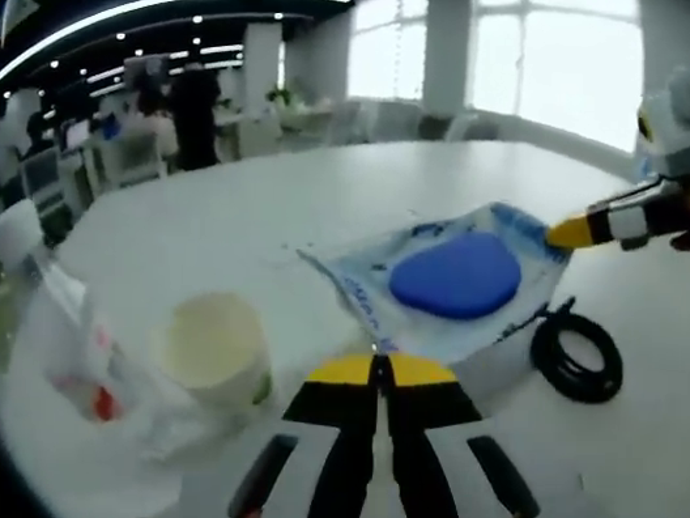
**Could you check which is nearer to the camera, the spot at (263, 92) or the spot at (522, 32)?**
spot at (522, 32)

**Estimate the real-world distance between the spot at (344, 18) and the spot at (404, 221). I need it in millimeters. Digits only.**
4923

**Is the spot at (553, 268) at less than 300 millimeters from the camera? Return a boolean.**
True

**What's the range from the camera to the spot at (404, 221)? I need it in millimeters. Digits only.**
429

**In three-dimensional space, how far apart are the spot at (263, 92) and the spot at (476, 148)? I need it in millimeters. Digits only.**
4932

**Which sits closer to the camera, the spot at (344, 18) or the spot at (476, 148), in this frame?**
spot at (476, 148)

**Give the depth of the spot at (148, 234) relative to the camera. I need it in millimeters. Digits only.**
397

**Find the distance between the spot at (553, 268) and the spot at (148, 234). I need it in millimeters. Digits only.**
561

